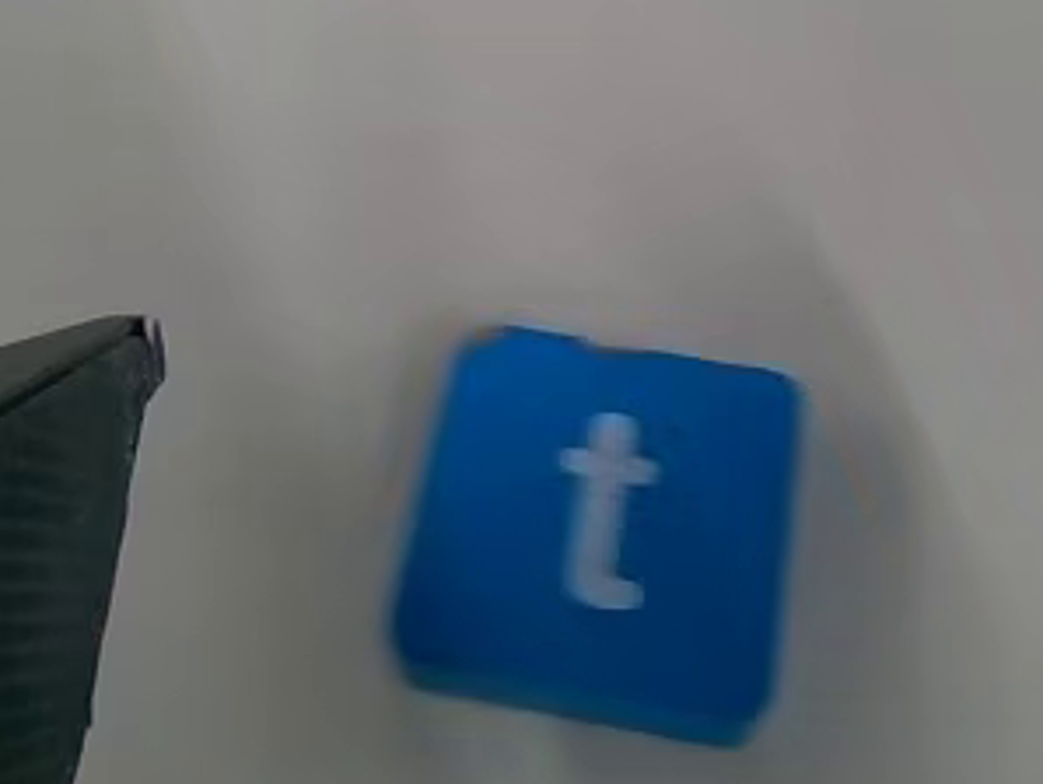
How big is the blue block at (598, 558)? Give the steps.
Physical size ~ 3.5 cm
Opposite edges: (572, 716), (634, 350)
Size in pixels = sqrt((634 - 572)**2 + (716 - 350)**2) = 371 px
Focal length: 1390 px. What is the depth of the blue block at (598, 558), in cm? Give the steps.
Depth = focal length * physical size / size in pixels = 1390 * 3.5 / 371 = 13.1 cm
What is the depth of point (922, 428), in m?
0.138
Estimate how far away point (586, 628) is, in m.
0.122
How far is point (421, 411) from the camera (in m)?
0.140
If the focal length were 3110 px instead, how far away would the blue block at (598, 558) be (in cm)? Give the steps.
Depth = focal length * physical size / size in pixels = 3110 * 3.5 / 371 = 29.3 cm
